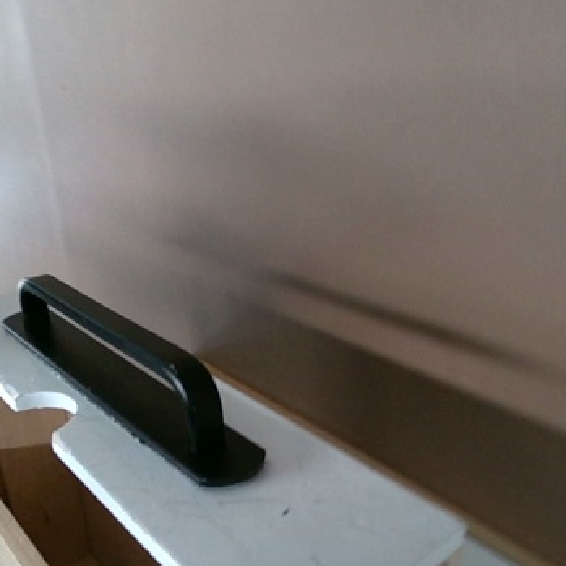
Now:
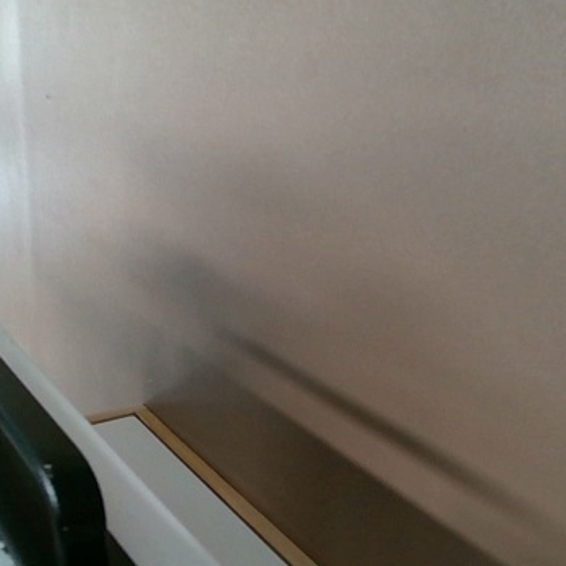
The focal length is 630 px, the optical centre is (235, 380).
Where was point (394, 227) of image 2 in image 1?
[405, 153]
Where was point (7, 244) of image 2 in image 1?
[36, 233]
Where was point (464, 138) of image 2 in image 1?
[456, 68]
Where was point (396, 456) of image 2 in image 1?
[430, 347]
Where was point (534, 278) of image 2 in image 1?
[527, 174]
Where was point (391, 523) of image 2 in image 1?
[433, 406]
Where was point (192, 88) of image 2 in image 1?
[206, 60]
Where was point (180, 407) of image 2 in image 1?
[229, 349]
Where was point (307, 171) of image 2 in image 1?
[322, 117]
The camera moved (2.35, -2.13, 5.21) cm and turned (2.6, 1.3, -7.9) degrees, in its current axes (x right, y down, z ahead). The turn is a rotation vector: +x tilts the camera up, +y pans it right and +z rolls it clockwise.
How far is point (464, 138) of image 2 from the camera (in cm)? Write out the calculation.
Same point in image 1: (456, 68)
Lens distortion: small
Corrected for the turn = (456, 68) rotated by (-2.6, -1.3, 7.9) degrees = (473, 136)
Parallax in x = 473 - 464 = 9 px, too small to triangulate
Depth ≈ 21.5 cm
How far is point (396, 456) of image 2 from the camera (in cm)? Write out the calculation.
Same point in image 1: (430, 347)
Lens distortion: small
Corrected for the turn = (430, 347) rotated by (-2.6, -1.3, 7.9) degrees = (415, 402)
Parallax in y = 402 - 456 = -54 px
Pixels from centre = 402 - 380 = 22 px
Depth = (focal length · move down - pixels from centre · move ahead) / parallax = (630 · (-2.13) - 22 · 5.21) / (-54) = (-1341.9 - 114.62) / (-54) = -1456.52 / (-54) = 27.0 cm
